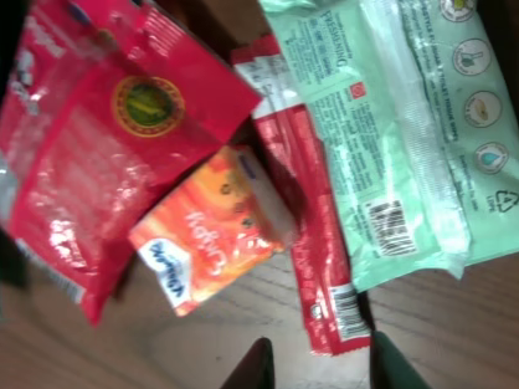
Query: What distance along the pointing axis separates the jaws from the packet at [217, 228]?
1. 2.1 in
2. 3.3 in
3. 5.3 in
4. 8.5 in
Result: 2. 3.3 in
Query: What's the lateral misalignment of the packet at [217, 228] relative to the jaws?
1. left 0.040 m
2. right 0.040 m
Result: 1. left 0.040 m
